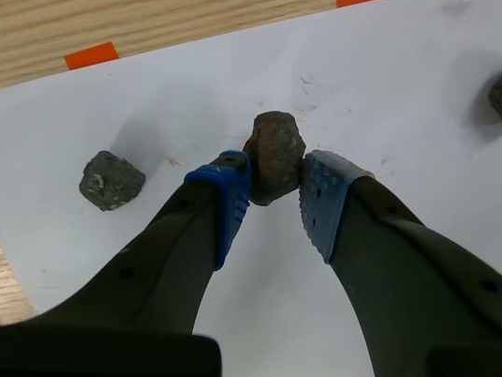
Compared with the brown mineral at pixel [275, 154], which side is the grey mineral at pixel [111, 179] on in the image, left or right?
Left

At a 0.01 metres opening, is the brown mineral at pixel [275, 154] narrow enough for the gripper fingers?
No

